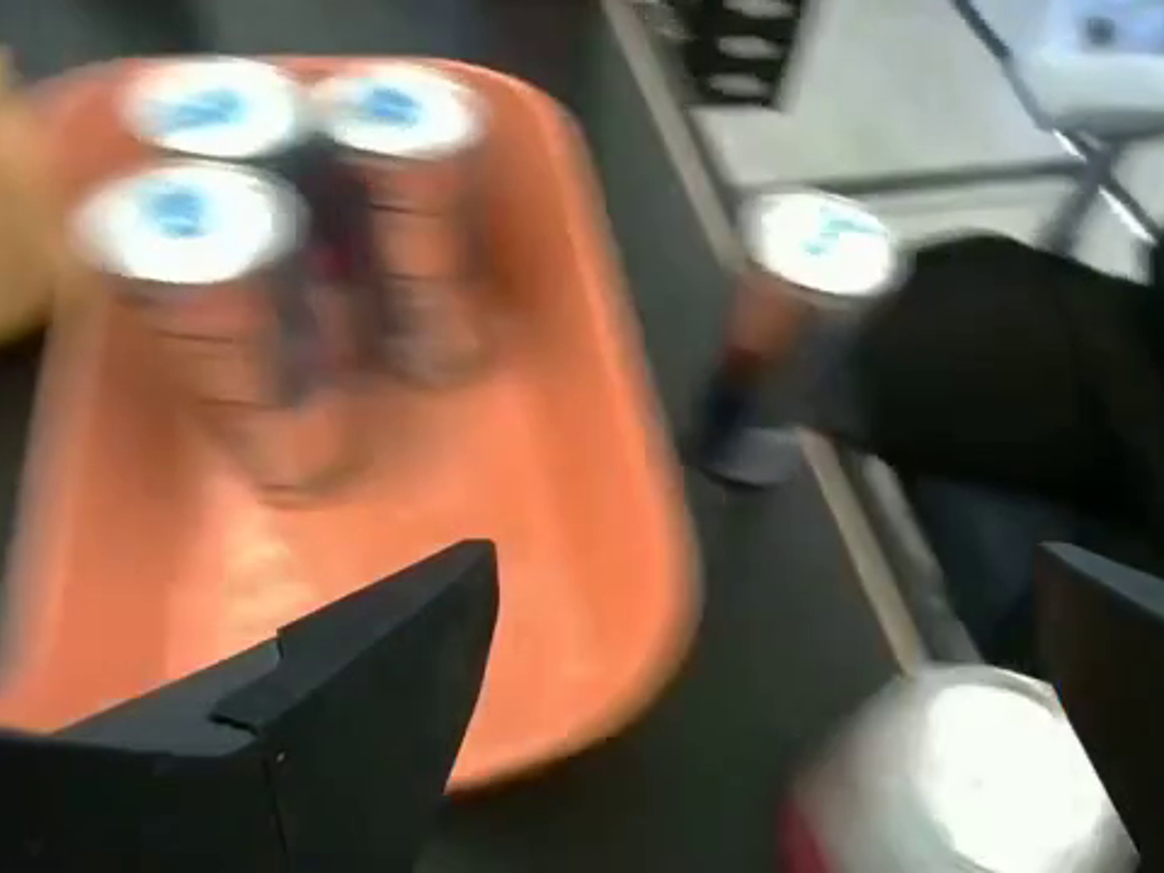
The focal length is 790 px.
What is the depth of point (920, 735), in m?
0.219
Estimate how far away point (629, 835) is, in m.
0.281
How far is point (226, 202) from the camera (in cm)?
23.8
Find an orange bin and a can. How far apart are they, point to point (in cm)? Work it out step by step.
Orange bin: at (163, 568), depth ≈ 29.4 cm
Can: at (190, 229), depth ≈ 22.9 cm
Difference across the image ≈ 12.2 cm
Depth difference = 29.4 − 22.9 = 6.5 cm
Straight-line distance = √(difference across the image² + depth difference²) = √(12.2² + 6.5²) = 13.8 cm
